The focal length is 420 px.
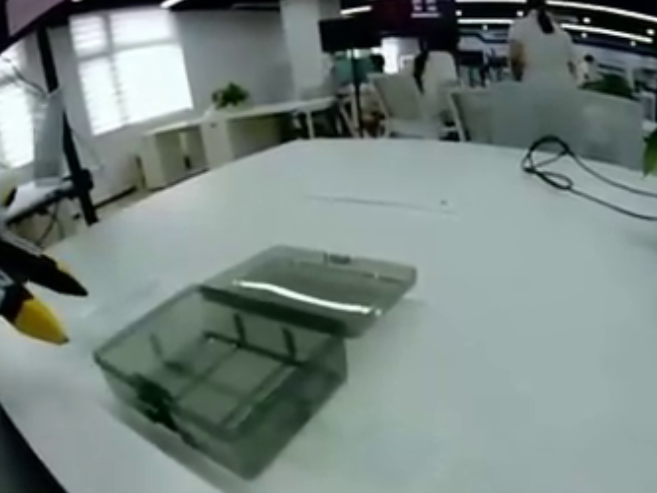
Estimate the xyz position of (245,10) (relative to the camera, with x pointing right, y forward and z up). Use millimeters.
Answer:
(-1201, 5672, 3744)

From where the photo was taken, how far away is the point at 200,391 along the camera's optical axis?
0.947 ft

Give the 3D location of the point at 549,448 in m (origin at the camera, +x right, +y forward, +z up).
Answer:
(0.136, 0.204, -0.114)

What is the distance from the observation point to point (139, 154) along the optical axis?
471.4 cm

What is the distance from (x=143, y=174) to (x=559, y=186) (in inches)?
197.82

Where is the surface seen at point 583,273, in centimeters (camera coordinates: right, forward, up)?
(27.8, 39.8, -1.5)

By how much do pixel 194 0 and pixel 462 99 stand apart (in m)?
4.857

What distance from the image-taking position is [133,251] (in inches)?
24.23

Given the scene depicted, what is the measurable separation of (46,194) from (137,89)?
467.1 cm

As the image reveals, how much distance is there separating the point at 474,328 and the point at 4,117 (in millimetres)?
5085

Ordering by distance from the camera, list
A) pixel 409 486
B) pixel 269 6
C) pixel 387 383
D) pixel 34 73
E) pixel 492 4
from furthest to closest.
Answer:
pixel 269 6 > pixel 492 4 > pixel 34 73 > pixel 387 383 > pixel 409 486

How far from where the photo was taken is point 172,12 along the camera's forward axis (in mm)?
4861

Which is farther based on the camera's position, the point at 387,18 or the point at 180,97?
the point at 180,97

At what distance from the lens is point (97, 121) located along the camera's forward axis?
170.87 inches

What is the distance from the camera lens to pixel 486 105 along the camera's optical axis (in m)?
1.816

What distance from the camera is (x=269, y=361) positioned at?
0.313 m

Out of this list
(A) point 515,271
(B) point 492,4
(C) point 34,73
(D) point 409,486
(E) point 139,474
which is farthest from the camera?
(B) point 492,4

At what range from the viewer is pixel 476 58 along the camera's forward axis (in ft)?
16.592

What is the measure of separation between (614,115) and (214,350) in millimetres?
1187

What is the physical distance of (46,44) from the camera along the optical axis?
83.7cm

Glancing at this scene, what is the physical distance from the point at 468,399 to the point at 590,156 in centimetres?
105.0

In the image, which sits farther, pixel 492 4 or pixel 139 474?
pixel 492 4

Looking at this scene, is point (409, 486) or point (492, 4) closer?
point (409, 486)
